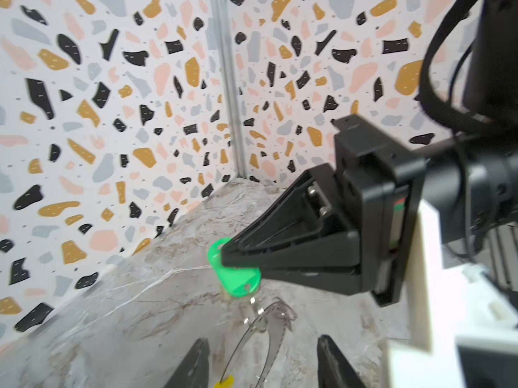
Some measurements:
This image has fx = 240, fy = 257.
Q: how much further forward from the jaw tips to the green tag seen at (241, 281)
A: 1.8 inches.
